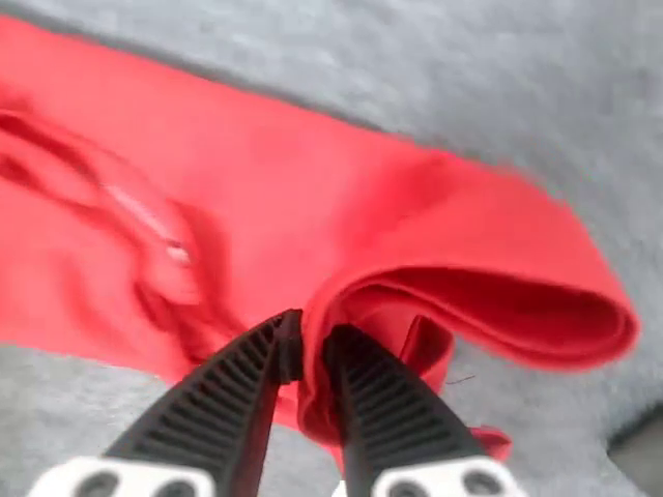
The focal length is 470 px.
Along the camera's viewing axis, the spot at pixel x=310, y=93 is 19 centimetres out.
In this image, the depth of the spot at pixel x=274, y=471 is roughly 24 centimetres.
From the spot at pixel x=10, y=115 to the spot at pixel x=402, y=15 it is 15 centimetres.
